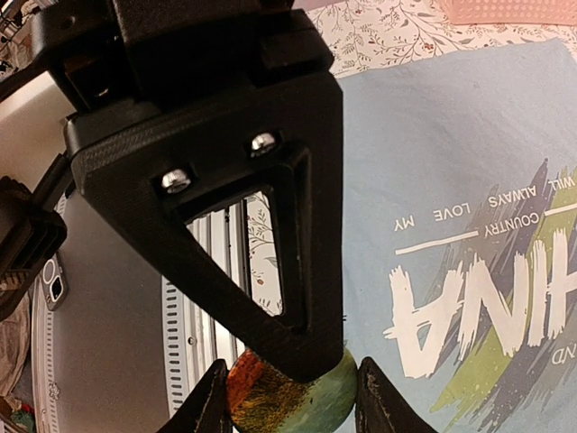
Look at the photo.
(1) Work out how far the spot at x=242, y=361 is from the camera's viewpoint. Answer in inches. Round it.
Solution: 3 inches.
(2) For this image, determine the depth of the spot at x=53, y=355. Answer in inches. Round it.
Solution: 18 inches.
(3) distance from camera to the spot at x=257, y=234? Answer in inches. Round it.
Solution: 15 inches.
(4) Give me the difference in range between the spot at x=462, y=94 and the spot at x=400, y=401, the first being farther. Answer in inches. Round it.
Solution: 11 inches.
